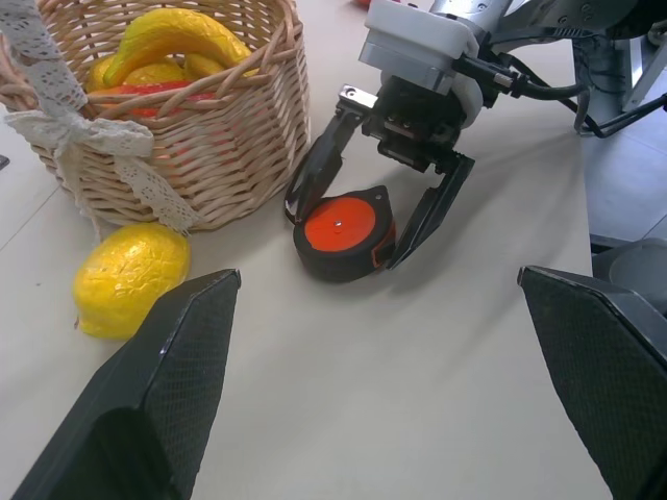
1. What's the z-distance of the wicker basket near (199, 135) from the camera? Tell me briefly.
9.0 inches or so.
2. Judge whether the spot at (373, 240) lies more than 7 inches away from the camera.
Yes.
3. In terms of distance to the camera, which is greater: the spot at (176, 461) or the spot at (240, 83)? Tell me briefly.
Probably the spot at (240, 83).
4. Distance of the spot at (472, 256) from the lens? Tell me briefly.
Approximately 10.5 inches.
